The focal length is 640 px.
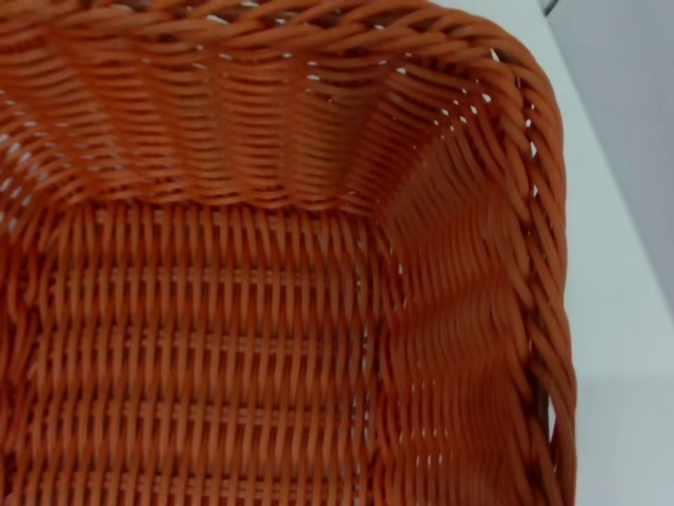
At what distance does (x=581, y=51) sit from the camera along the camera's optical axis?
0.30 meters

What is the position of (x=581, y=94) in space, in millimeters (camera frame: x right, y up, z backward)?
(112, 76, -304)

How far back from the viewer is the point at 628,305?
28.2 centimetres

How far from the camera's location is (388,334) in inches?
9.80

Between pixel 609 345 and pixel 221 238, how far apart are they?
0.558 feet

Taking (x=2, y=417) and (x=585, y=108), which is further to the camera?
(x=585, y=108)

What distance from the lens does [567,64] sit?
12.12 inches

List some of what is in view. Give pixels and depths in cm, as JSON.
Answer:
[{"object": "orange basket", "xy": [263, 316], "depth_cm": 24.6}]

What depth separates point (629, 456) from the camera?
10.40 inches

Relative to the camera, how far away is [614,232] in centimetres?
29.0

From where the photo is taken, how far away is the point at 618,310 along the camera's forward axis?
11.06 inches

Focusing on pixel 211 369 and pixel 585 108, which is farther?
pixel 585 108

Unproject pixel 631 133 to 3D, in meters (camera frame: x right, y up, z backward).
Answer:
(0.125, 0.053, -0.279)

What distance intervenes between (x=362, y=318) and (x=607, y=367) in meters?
0.11

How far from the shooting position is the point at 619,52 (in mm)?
273

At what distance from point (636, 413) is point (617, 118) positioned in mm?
128

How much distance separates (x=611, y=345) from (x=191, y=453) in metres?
0.18
